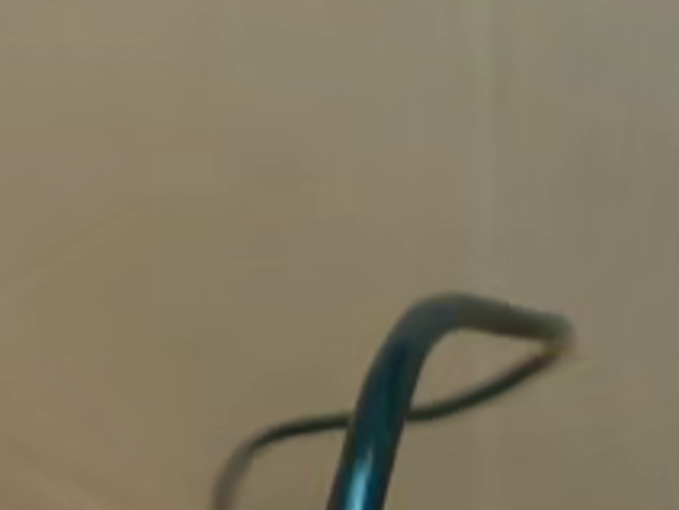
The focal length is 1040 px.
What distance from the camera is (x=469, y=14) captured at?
498 millimetres

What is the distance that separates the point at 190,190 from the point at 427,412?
0.692 ft

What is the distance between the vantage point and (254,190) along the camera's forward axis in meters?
0.65

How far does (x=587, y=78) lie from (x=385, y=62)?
0.366 feet

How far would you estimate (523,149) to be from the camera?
20.26 inches

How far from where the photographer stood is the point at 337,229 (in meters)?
0.62

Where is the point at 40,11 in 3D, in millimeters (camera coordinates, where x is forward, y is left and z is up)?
(695, 197, 160)

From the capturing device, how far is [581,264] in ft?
1.73

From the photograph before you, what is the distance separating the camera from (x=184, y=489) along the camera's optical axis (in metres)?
0.88

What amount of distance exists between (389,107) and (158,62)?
0.560 ft

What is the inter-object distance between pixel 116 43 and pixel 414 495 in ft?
1.16

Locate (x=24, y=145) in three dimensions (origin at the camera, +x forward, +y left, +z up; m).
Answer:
(0.783, 0.235, 0.080)

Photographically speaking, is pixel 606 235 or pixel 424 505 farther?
pixel 424 505

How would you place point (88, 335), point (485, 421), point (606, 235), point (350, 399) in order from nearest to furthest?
point (606, 235) < point (485, 421) < point (350, 399) < point (88, 335)

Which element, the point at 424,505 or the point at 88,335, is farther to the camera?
the point at 88,335

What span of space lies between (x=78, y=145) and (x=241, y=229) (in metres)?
0.15

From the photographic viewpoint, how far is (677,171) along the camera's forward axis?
469 millimetres

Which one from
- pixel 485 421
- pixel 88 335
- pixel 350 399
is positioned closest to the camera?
pixel 485 421

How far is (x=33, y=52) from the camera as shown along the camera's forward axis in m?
0.72

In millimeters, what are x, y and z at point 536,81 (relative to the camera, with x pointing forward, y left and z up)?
(492, -93, 80)

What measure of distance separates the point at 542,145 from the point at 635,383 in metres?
0.14

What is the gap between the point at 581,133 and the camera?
48.9 cm
